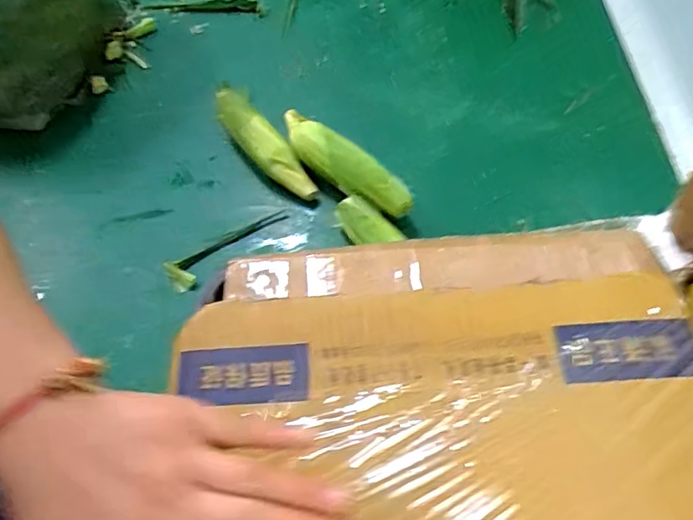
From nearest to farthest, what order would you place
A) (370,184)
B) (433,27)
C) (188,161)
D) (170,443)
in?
(170,443)
(370,184)
(188,161)
(433,27)

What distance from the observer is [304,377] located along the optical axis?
0.33 m

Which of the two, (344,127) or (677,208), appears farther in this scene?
(344,127)

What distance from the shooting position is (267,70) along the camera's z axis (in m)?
0.94

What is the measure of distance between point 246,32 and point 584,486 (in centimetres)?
92.7

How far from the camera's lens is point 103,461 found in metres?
0.24

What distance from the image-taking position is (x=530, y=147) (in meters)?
0.79

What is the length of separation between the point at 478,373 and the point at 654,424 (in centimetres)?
9.7

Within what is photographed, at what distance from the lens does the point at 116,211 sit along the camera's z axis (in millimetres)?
783

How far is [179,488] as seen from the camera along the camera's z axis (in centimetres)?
24.0

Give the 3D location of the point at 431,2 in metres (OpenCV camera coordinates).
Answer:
(0.154, -0.465, 0.965)

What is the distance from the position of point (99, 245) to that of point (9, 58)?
30.4 centimetres

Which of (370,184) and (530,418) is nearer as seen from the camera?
(530,418)

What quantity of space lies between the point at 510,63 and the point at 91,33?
729 mm

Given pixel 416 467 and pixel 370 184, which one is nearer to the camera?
pixel 416 467

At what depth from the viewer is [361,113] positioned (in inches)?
34.66

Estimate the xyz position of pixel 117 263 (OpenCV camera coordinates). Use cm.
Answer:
(-31.0, 0.5, 72.2)

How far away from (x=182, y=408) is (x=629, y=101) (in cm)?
79.5

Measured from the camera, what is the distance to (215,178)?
78.2 centimetres

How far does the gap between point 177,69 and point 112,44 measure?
0.11 meters

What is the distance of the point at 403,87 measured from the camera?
883 mm

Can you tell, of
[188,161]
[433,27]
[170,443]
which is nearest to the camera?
[170,443]

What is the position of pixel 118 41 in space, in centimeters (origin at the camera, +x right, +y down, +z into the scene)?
(-40.7, -39.0, 95.0)
